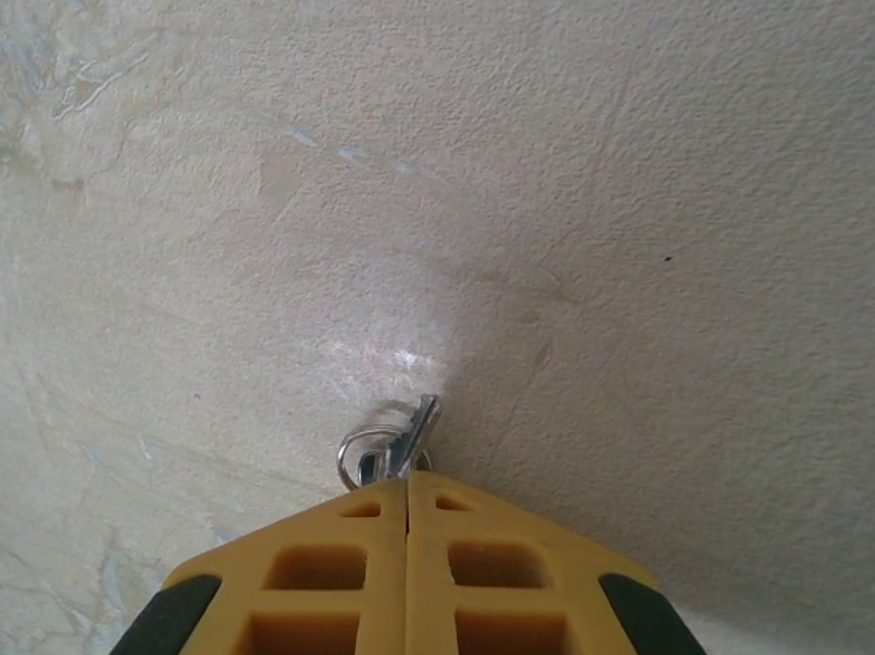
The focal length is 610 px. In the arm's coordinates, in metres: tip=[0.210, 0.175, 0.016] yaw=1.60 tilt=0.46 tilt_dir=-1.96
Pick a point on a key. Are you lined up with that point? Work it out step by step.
Key: pixel (415, 431)
Where the gripper would land: (426, 483)
Gap right in the image ≈ -0.001 m
Gap up in the image ≈ 0.010 m
Image right, in the arm's axes = (cos(yaw), sin(yaw)) = (cos(1.60), sin(1.60)) = (-0.029, 1.000)
Image up, in the arm's axes = (-sin(yaw), cos(yaw)) = (-1.000, -0.029)
Move = gap right × image right + gap up × image up = -0.001 × (-0.029, 1.000) + 0.010 × (-1.000, -0.029) = (-0.010, -0.001) m
Goal = tip + move = (0.210, 0.175) + (-0.010, -0.001) = (0.200, 0.174) m
Length of the move = √((-0.010)² + (-0.001)²) = 0.010 m
Lined up (within 0.02 m)? 0.010 < 0.02, so yes
